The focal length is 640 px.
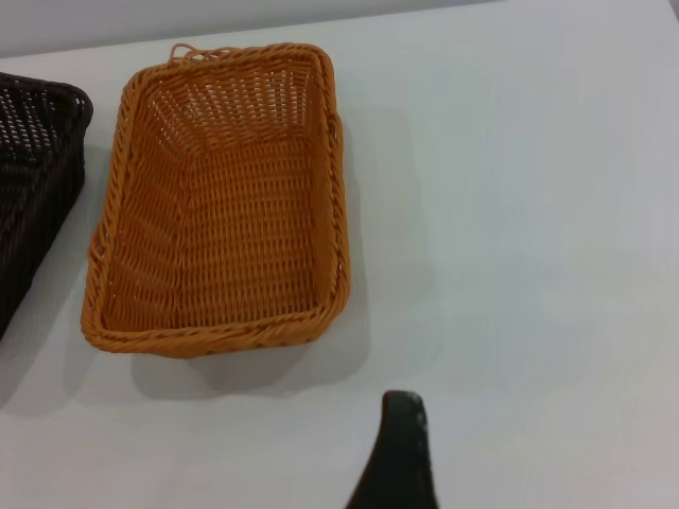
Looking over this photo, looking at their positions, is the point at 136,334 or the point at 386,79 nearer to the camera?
the point at 136,334

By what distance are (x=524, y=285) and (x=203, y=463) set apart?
277 mm

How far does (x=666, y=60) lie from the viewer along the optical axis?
0.611 meters

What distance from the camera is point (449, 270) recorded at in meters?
0.523

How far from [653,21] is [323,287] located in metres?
0.439

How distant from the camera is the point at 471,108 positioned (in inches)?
24.05

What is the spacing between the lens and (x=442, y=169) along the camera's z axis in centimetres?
57.8

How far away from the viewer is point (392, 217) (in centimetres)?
55.7

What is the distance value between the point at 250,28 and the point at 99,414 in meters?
0.452

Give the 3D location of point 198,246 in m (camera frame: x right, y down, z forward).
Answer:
(-0.115, -0.012, 0.553)

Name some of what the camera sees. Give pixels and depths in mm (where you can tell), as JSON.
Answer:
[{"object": "black basket", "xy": [38, 160]}, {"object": "brown basket", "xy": [216, 202], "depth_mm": 577}]

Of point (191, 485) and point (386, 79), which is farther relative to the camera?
point (386, 79)

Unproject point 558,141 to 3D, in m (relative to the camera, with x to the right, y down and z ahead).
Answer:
(0.200, -0.105, 0.577)

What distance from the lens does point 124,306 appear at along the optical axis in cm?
47.9

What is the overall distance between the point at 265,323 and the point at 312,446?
10.0 centimetres

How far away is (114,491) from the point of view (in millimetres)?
465

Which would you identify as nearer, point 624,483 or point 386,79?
point 624,483

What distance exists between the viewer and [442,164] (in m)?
0.581
